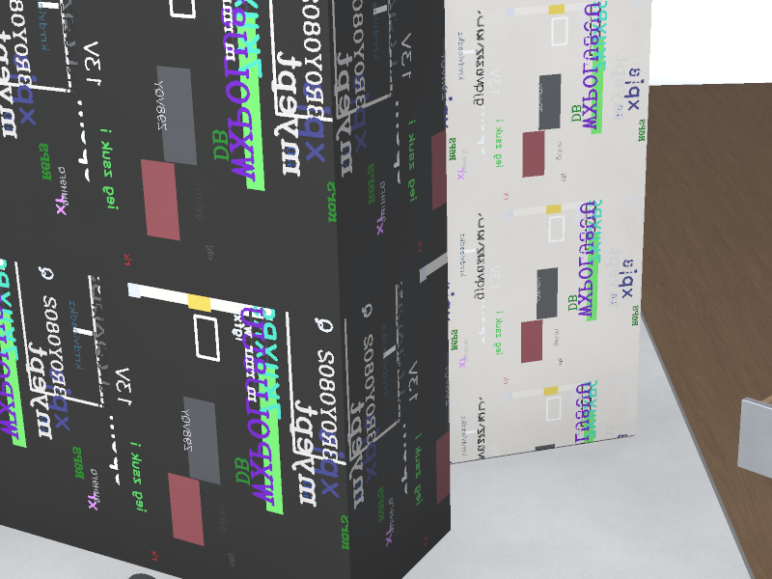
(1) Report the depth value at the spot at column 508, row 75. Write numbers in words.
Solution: forty-two centimetres
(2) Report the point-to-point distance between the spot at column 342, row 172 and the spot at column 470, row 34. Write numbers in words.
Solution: ten centimetres
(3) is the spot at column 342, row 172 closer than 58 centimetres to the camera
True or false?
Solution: true
